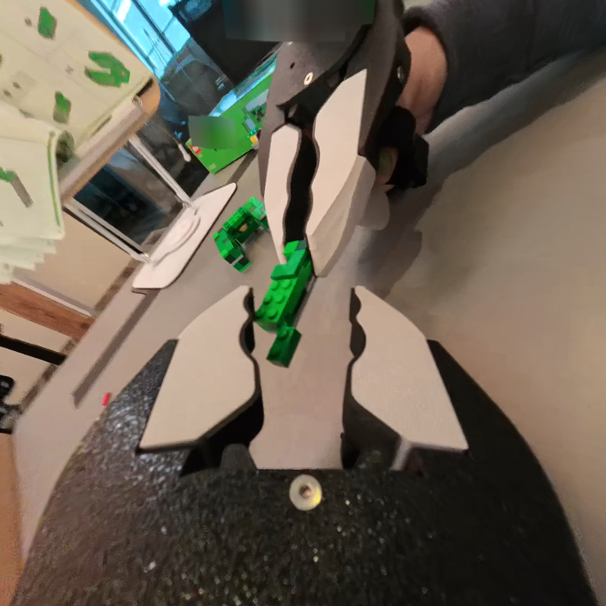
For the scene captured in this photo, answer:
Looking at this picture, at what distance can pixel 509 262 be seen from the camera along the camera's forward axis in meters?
0.143

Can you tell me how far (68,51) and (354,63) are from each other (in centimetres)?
45.4

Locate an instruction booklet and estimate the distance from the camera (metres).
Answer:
(37,128), 0.275 metres

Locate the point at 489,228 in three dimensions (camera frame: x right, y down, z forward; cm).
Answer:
(11.2, -4.4, 16.0)

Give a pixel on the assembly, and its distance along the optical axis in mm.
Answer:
(284,299), 121 mm

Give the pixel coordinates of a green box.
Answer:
(239, 128)

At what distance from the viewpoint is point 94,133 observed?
1.151 feet

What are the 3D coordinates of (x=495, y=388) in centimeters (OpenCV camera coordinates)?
(8.5, 3.8, 11.6)

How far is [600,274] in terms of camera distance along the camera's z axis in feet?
0.387

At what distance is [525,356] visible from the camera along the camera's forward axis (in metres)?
0.117

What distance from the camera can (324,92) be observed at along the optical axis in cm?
14.5

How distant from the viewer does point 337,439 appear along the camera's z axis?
0.463ft

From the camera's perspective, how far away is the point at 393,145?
135 millimetres

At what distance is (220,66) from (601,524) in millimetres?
1549

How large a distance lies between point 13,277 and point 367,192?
3905 mm

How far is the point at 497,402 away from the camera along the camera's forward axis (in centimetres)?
11.3

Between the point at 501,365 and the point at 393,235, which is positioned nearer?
the point at 501,365

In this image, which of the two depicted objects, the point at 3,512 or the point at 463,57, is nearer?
the point at 463,57

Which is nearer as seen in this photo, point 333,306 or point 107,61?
point 333,306

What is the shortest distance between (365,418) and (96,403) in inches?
14.58

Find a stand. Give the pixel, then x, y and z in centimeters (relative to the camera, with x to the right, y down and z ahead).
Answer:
(185, 237), at (-19.6, -10.8, 44.7)
